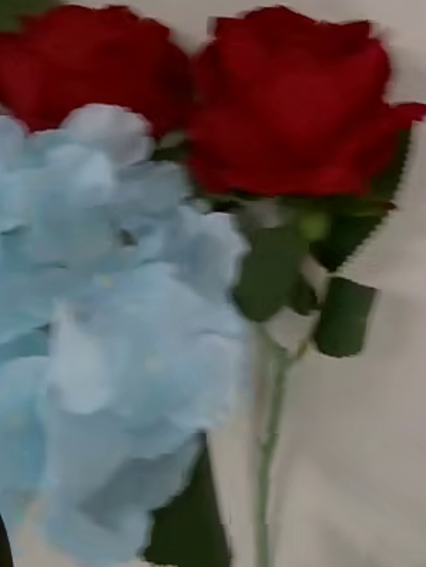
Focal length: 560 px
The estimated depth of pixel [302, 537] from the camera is 0.321 m.
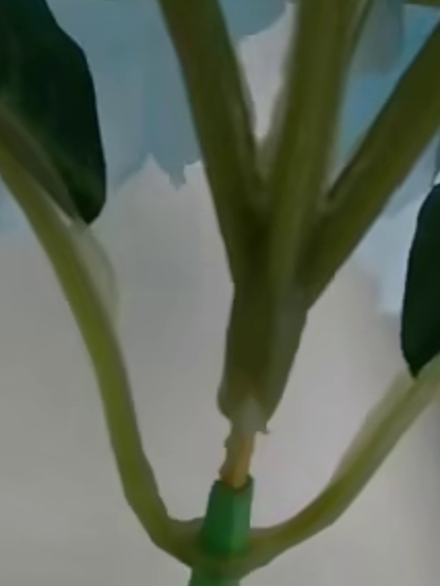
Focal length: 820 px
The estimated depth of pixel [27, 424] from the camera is 0.136 m.
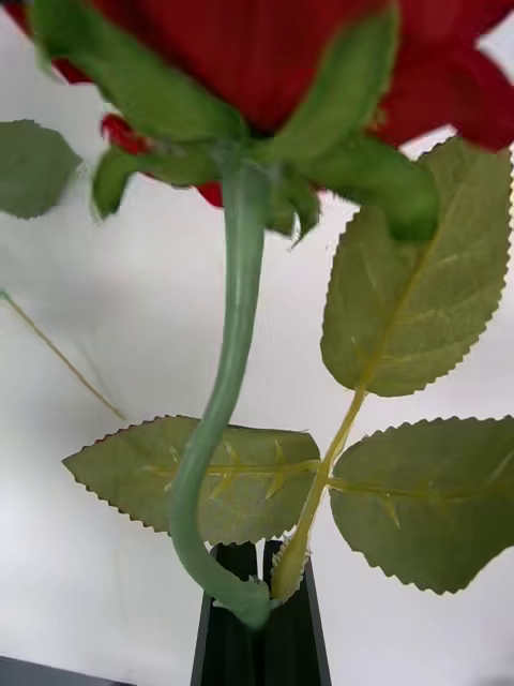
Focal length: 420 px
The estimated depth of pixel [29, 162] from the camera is 0.311 m.
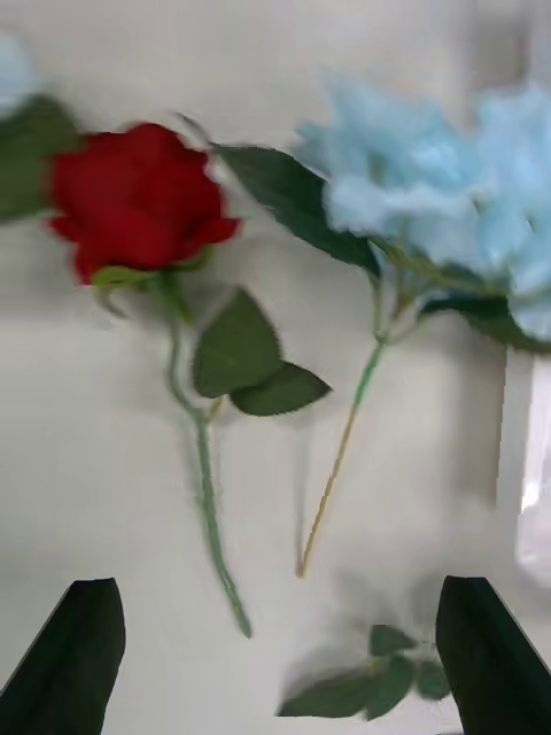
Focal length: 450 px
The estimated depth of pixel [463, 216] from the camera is 0.150 m.
